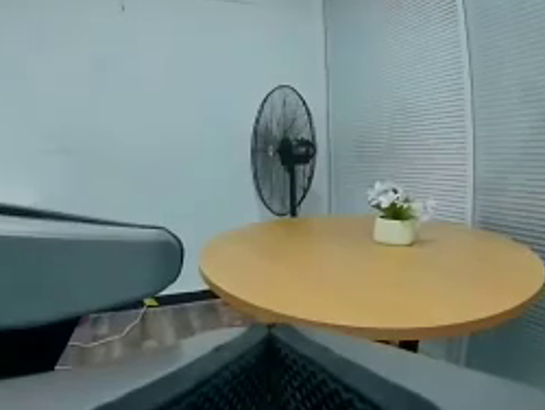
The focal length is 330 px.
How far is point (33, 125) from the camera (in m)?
1.756
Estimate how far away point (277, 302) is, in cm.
60.1
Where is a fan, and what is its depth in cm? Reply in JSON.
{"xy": [286, 140], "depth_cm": 198.4}
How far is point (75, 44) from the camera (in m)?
1.834
